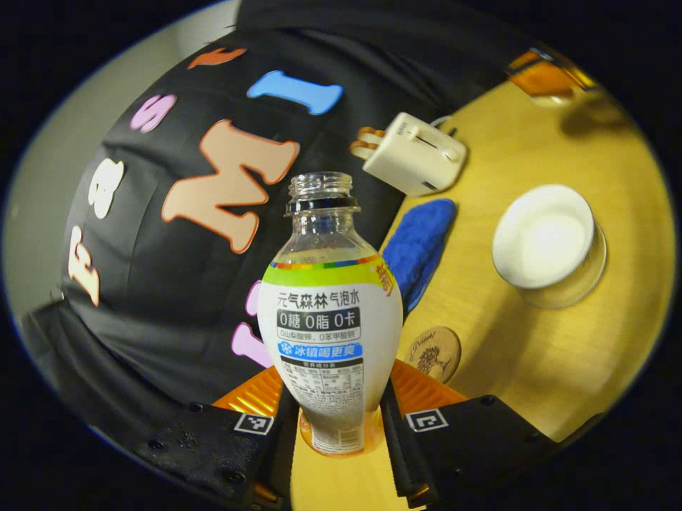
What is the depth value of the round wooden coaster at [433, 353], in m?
around 0.208 metres
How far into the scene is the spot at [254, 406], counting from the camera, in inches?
around 2.9 inches
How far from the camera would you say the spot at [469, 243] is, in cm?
around 25.7 centimetres
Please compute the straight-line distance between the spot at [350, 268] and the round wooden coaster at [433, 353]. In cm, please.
around 20.0 centimetres
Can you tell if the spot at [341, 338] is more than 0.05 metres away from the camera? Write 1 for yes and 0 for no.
1
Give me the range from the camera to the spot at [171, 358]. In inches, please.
around 19.5 inches
